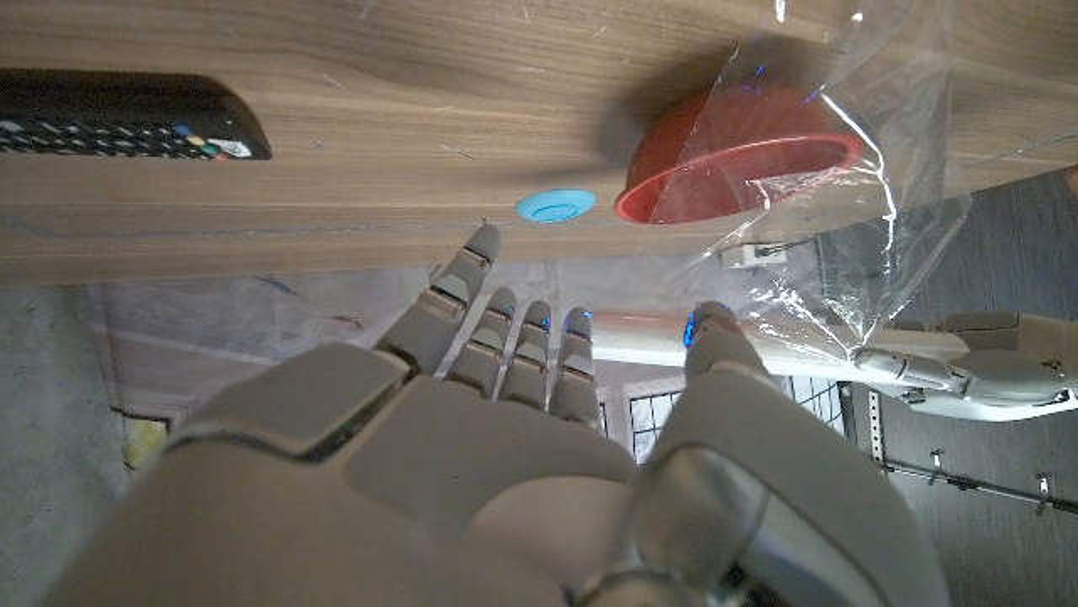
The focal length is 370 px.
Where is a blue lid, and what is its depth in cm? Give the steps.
Position in the image: (548, 208)
Endpoints: (516, 205), (592, 205)
Span in the image = 592 - 516 = 76 px
Actual span: about 9.2 cm
Depth = focal length * actual span / span in the image = 370 * 9.2 / 76 = 44.8 cm
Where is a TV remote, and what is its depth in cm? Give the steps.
Position in the image: (122, 115)
Endpoints: (134, 155), (136, 72)
Span in the image = sqrt((136 - 134)^2 + (155 - 72)^2) = 83 px
Actual span: about 4.0 cm
Depth = focal length * actual span / span in the image = 370 * 4.0 / 83 = 17.8 cm
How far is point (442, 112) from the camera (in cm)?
24.1
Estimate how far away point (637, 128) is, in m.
0.29
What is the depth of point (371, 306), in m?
0.68
